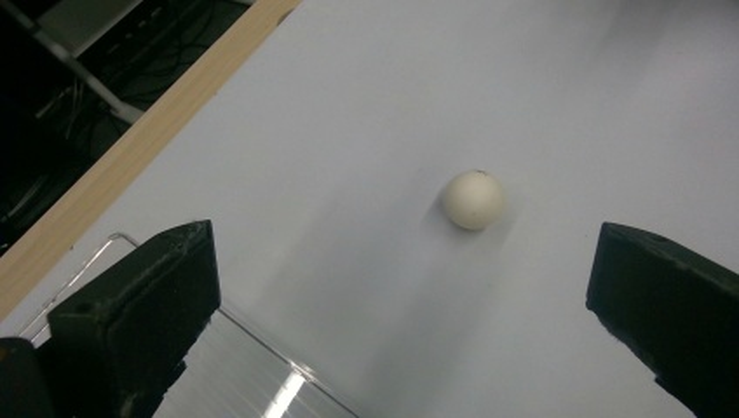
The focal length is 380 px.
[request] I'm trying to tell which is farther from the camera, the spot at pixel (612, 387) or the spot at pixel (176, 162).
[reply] I think the spot at pixel (176, 162).
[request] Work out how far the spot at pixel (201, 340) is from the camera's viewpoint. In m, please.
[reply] 0.272 m from the camera.
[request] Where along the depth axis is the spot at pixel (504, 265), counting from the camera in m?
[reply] 0.257 m.
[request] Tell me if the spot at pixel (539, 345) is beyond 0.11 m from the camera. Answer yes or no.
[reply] yes
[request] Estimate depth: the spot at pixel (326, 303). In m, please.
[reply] The camera is 0.270 m from the spot at pixel (326, 303).
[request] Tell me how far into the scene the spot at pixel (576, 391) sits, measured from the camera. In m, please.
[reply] It's 0.215 m away.
